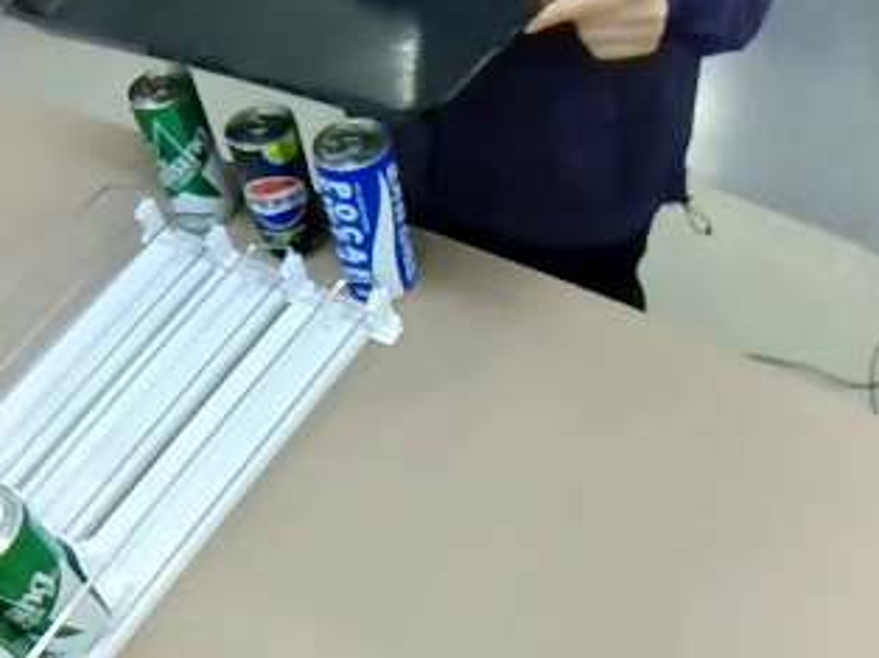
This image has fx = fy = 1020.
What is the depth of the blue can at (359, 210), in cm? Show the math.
Real span ~ 5.0 cm
Edge pixels: (327, 219), (400, 200)
Apparent span = sqrt((400 - 327)**2 + (219 - 200)**2) = 75 px
Depth = focal length * real span / apparent span = 1020 * 5.0 / 75 = 68.0 cm
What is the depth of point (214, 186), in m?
0.768
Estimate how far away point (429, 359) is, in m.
0.683
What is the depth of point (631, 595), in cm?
56.5
